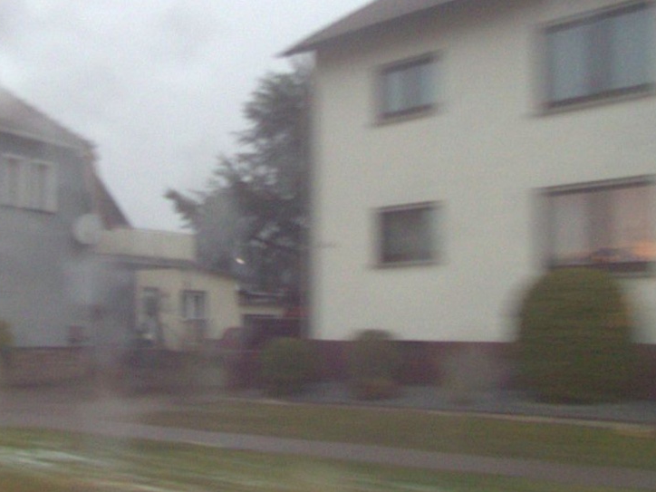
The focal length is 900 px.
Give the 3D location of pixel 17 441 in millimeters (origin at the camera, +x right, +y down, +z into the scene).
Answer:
(-3739, 2299, 10395)

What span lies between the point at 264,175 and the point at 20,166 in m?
20.9

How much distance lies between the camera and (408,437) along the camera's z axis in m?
12.3

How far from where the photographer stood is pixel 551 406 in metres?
13.7

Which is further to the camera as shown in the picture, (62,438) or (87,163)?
(87,163)

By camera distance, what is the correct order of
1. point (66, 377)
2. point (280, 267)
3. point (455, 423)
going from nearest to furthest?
point (455, 423) < point (66, 377) < point (280, 267)

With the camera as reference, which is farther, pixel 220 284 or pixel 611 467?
pixel 220 284

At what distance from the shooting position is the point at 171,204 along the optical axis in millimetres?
44211

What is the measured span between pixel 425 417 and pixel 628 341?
2.97 m

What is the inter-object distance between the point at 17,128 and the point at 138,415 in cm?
1101

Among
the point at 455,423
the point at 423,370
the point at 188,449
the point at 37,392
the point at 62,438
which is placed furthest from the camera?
the point at 37,392

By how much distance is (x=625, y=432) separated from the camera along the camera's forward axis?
11.9 meters

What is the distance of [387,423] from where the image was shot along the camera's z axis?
13417mm

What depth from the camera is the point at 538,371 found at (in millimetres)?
13785

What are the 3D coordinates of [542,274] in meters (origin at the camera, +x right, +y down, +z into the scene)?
(3.55, 0.51, 16.30)

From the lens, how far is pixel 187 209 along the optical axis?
145 ft

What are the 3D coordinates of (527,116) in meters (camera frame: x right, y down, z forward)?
(3.34, -2.14, 16.61)

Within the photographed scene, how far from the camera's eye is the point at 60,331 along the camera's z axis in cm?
2471

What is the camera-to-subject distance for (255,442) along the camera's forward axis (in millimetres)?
11809

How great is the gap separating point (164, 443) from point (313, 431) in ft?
9.84

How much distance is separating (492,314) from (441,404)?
2.90m

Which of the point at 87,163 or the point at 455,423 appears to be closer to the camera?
the point at 455,423

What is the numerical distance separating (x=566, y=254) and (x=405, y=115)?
17.5 ft
